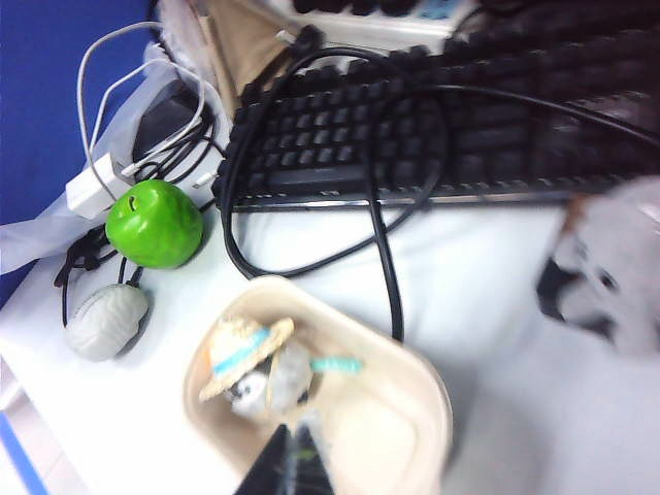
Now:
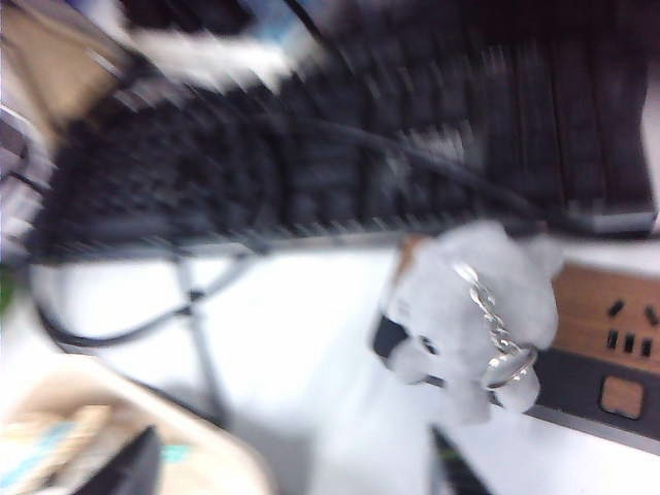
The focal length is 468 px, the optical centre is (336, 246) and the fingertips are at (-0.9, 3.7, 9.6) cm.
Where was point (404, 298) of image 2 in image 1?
[583, 240]
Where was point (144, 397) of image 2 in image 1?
[333, 311]
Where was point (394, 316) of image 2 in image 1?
[566, 259]
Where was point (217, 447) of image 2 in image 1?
[396, 353]
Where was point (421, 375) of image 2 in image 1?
[591, 314]
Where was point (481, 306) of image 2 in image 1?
out of view
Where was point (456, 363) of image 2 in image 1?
[638, 298]
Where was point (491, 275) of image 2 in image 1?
out of view
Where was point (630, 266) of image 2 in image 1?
out of view
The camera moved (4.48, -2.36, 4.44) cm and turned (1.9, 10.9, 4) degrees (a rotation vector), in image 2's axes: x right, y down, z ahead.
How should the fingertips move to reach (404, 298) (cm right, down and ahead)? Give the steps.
In image 1: (583, 240)
Lens distortion: small
Corrected for the turn = (583, 240) rotated by (-1.9, -10.9, -4) degrees = (478, 242)
Parallax in x = 478 - 404 = 74 px
Pixels from centre = 478 - 336 = 142 px
Depth = (focal length * move right - pixels from centre * move ahead) / parallax = (468 * 4.48 - 142 * 4.44) / 74 = (2096.64 - 630.48) / 74 = 1466.16 / 74 = 19.8 cm
Right of the camera = (x - centre x) * depth / focal length = (404 - 336) * 19.8 / 468 = 2.9 cm
Down from the camera = (y - centre y) * depth / focal length = (298 - 246) * 19.8 / 468 = 2.2 cm
From the fingertips = (right, down, depth) - fingertips = (2.9, 2.2, 19.8) - (-0.9, 3.7, 9.6) = (3.8, -1.5, 10.2) cm
Between the fingers? no
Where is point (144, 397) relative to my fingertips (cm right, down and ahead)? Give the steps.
In image 1: (333, 311)
Lens distortion: small
Corrected for the turn = (333, 311) rotated by (-1.9, -10.9, -4) degrees = (248, 332)
Parallax in x = 248 - 144 = 104 px
Pixels from centre = 248 - 336 = -88 px
Depth = (focal length * move right - pixels from centre * move ahead) / parallax = (468 * 4.48 - (-88) * 4.44) / 104 = (2096.64 - (-390.72)) / 104 = 2487.36 / 104 = 23.9 cm
Right of the camera = (x - centre x) * depth / focal length = (144 - 336) * 23.9 / 468 = -9.8 cm
Down from the camera = (y - centre y) * depth / focal length = (397 - 246) * 23.9 / 468 = 7.7 cm
From the fingertips = (right, down, depth) - fingertips = (-9.8, 7.7, 23.9) - (-0.9, 3.7, 9.6) = (-8.9, 4.0, 14.3) cm
Between the fingers? no
